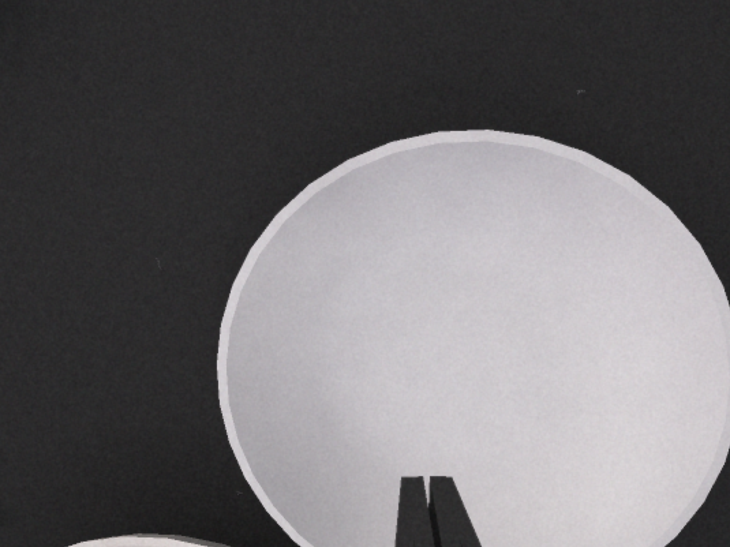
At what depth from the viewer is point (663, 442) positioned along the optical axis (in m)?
0.171

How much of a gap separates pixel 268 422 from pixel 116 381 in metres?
0.069

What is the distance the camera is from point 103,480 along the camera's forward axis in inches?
8.53

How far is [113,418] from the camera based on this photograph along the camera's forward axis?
8.29 inches

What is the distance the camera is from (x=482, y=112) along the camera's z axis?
0.175 metres

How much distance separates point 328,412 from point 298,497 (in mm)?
29

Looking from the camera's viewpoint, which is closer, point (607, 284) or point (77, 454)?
point (607, 284)

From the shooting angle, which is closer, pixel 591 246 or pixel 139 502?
pixel 591 246

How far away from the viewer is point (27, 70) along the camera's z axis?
187 millimetres

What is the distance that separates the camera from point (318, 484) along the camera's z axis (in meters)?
0.188

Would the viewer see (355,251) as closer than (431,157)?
No

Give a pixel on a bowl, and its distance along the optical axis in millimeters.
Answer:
(480, 359), 187 millimeters

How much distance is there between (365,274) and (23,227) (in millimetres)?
130

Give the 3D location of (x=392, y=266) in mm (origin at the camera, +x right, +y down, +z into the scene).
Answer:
(9, -2, 184)

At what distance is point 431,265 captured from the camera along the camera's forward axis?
0.183m

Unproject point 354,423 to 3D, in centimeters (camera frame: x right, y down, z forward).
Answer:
(-0.4, 5.3, 19.5)

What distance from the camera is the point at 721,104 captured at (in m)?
0.169

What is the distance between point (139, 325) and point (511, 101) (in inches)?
6.00
